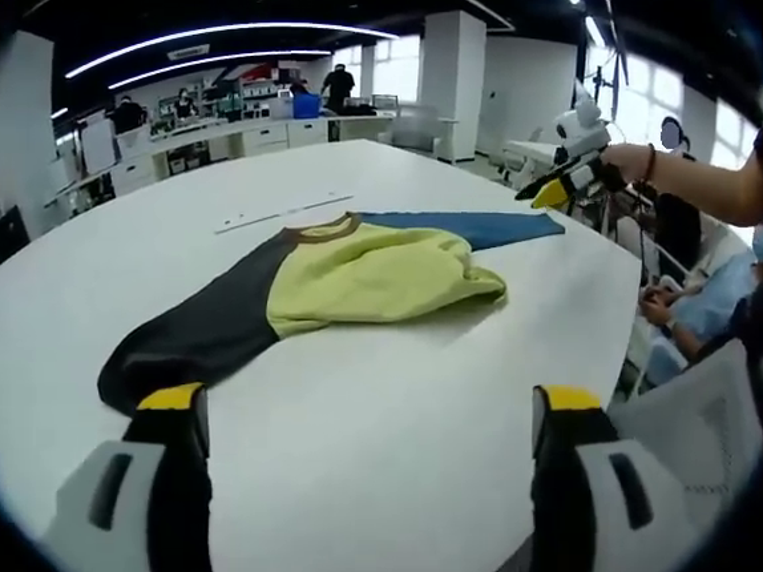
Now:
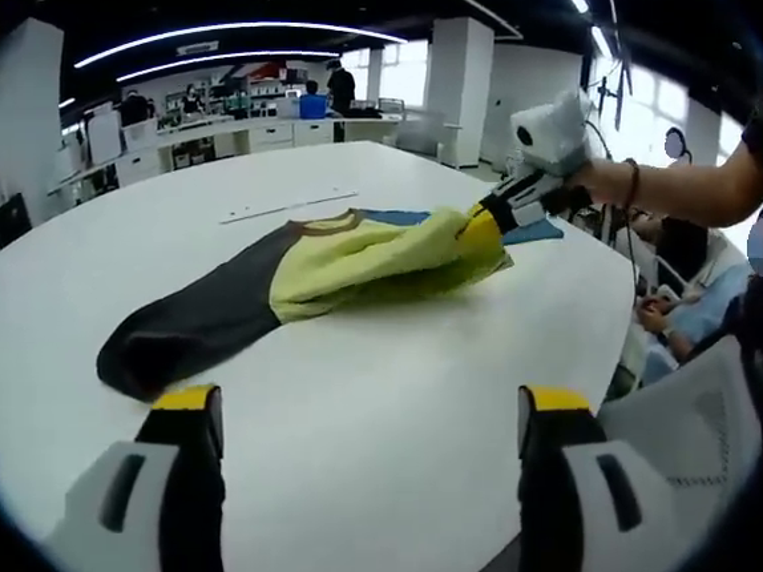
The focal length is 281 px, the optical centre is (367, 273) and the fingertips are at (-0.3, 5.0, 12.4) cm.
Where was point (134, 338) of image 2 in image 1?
[133, 362]
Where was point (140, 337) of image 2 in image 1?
[138, 360]
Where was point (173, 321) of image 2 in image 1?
[171, 340]
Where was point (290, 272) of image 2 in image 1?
[287, 283]
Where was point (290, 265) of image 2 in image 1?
[287, 276]
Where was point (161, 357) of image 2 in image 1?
[160, 380]
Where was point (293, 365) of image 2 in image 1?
[292, 381]
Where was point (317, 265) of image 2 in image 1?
[313, 275]
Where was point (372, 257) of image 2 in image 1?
[371, 264]
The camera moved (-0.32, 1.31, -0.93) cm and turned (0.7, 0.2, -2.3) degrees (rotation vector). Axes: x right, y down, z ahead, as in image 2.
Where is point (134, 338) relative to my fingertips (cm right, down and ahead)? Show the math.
Same point in image 1: (133, 362)
Lens distortion: too large to triangulate
Depth ~ 17.9 cm
Right of the camera ~ -20.6 cm
Down from the camera ~ 5.7 cm
From the fingertips = (right, down, depth) - fingertips = (-20.6, 5.7, 17.9) - (-0.3, 5.0, 12.4) = (-20.3, 0.7, 5.5) cm
Between the fingers? no
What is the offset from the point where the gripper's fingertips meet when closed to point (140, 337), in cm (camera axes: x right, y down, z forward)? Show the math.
Same point in image 1: (138, 360)
Lens distortion: too large to triangulate
Depth ~ 18.3 cm
Right of the camera ~ -20.2 cm
Down from the camera ~ 5.6 cm
From the fingertips = (right, down, depth) - fingertips = (-20.2, 5.6, 18.3) - (-0.3, 5.0, 12.4) = (-19.9, 0.6, 5.9) cm
Between the fingers? no
